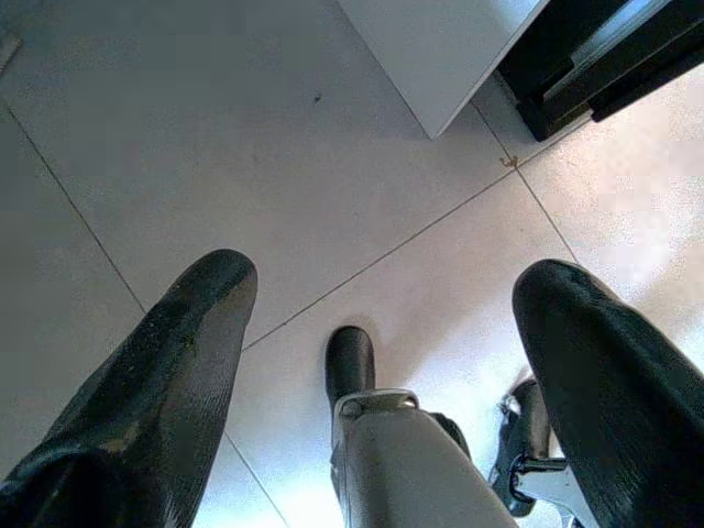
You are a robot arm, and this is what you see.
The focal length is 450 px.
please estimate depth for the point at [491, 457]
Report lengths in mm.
634 millimetres
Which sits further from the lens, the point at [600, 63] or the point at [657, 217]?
the point at [657, 217]
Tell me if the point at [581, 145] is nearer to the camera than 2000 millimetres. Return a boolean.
true
